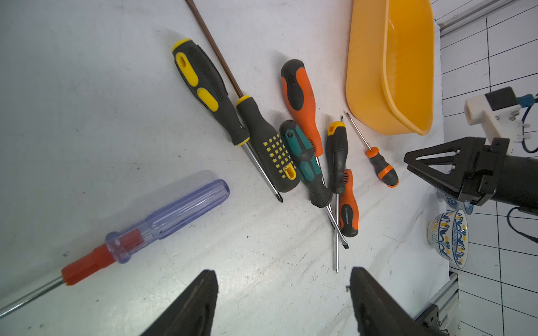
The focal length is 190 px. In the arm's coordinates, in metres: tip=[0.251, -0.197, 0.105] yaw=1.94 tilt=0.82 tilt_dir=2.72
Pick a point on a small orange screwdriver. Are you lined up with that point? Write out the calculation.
Small orange screwdriver: at (385, 172)
Spot straight below the gripper: (215, 235)
Error right in the image ≈ 0.264 m
Error up in the image ≈ 0.059 m
Image right, in the arm's axes = (cos(yaw), sin(yaw)) = (cos(1.94), sin(1.94)) = (-0.361, 0.933)
Image up, in the arm's axes = (-sin(yaw), cos(yaw)) = (-0.933, -0.361)
Move = error right * image right + error up * image up = 0.264 * (-0.361, 0.933) + 0.059 * (-0.933, -0.361) = (-0.150, 0.225) m
Target = tip + move = (0.251, -0.197) + (-0.150, 0.225) = (0.101, 0.028) m
Distance to move = sqrt((-0.150)^2 + 0.225^2) = 0.270 m
Lined up (within 0.02 m)? 0.270 >= 0.02, so no
